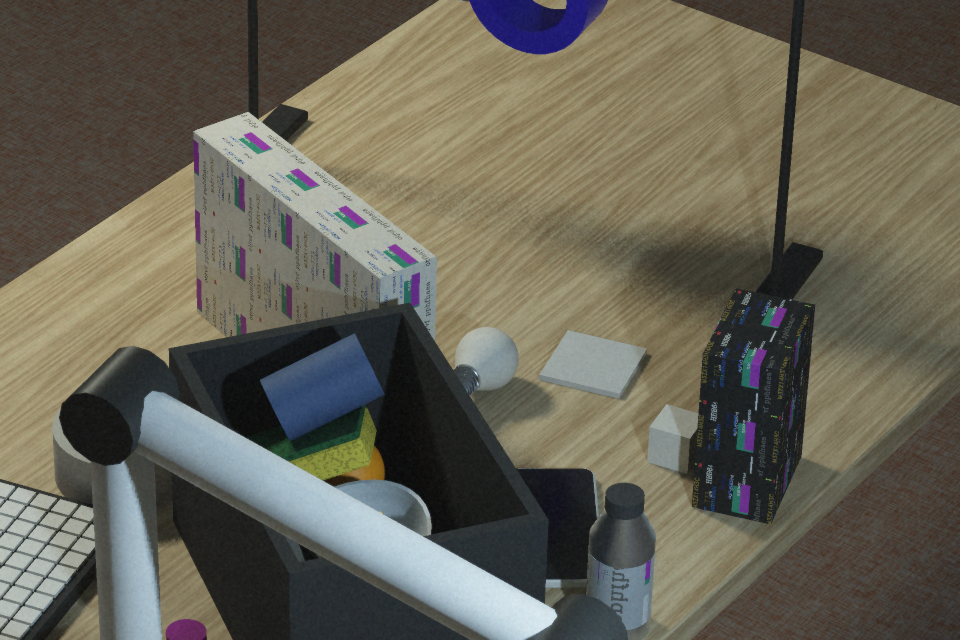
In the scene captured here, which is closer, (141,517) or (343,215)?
(141,517)

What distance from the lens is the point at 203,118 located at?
505.9 centimetres

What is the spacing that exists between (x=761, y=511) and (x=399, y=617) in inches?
15.89

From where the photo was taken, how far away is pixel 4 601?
290.1cm

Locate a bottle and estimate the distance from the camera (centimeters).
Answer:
[623, 558], 285.4 centimeters

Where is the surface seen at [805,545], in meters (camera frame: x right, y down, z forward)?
(0.375, 0.259, 4.314)

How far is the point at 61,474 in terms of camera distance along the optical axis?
3033 millimetres

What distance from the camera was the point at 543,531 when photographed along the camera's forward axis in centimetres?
275.7

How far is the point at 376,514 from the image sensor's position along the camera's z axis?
2.442 metres

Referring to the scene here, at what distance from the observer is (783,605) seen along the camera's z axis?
4222 millimetres

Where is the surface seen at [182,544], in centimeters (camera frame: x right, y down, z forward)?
(-23.7, 17.9, 299.3)

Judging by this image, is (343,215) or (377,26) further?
(377,26)

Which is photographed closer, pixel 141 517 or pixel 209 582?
pixel 141 517

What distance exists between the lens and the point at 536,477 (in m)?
3.065

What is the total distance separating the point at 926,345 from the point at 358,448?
611 mm

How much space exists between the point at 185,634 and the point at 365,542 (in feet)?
1.188

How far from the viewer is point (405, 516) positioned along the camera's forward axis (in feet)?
9.436

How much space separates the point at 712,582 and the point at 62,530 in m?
0.517

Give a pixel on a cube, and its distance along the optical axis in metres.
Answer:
(673, 439), 3.076 metres
